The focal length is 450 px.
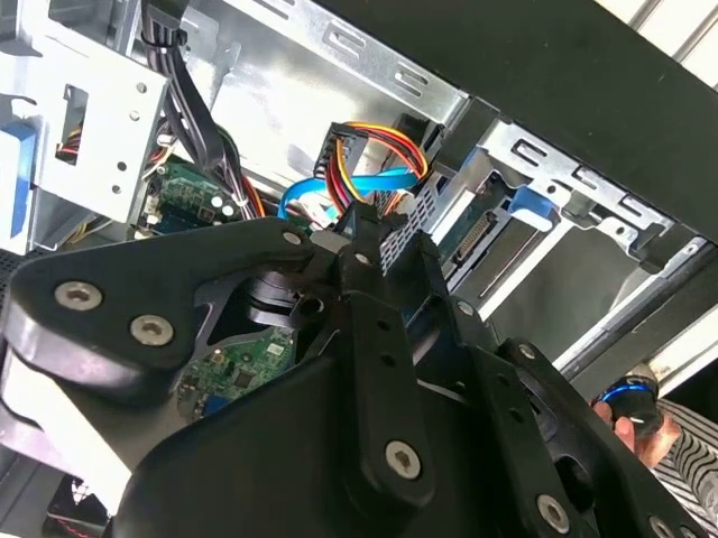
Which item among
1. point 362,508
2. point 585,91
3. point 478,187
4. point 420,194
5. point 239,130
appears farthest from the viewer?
point 239,130

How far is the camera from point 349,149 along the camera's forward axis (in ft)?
0.58

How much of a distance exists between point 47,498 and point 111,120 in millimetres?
318

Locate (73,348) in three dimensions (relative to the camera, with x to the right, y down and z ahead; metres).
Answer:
(-0.040, 0.011, 0.062)

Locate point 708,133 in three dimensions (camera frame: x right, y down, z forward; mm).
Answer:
(109, -41, 137)

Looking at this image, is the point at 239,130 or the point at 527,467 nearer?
the point at 527,467

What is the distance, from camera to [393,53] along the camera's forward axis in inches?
5.07

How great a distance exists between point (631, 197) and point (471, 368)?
10.3cm

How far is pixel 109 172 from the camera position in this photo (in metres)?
0.16

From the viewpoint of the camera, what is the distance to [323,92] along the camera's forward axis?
0.30 m

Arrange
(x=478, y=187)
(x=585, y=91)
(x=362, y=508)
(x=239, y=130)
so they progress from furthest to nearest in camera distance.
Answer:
(x=239, y=130) → (x=478, y=187) → (x=585, y=91) → (x=362, y=508)

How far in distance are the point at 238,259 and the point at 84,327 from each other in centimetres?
3.5

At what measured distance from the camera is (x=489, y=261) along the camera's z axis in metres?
0.19

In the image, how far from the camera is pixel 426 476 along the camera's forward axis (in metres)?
0.06

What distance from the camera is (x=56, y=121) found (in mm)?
149

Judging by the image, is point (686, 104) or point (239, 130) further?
point (239, 130)

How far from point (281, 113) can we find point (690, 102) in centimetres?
23.9

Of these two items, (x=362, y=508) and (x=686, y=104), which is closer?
(x=362, y=508)

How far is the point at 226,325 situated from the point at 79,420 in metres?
0.04

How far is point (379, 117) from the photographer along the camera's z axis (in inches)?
12.10

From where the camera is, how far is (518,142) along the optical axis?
0.14m

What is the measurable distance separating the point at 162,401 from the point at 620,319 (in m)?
0.18

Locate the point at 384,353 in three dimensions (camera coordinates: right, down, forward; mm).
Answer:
(5, 16, 83)
